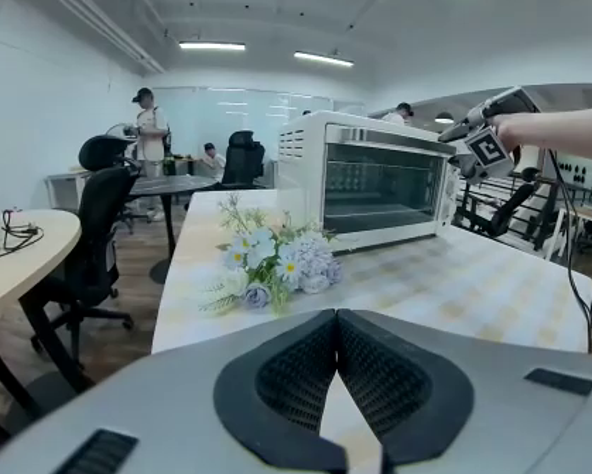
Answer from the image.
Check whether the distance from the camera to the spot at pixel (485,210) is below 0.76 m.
nope
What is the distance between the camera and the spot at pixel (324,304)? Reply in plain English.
0.32 m from the camera.
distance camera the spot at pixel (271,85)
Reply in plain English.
4.53 m or so.
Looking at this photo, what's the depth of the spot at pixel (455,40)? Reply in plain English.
Maybe 2.14 m.
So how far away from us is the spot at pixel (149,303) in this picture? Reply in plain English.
About 1.54 m.
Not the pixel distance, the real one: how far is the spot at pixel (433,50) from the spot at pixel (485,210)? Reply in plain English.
~3.55 m
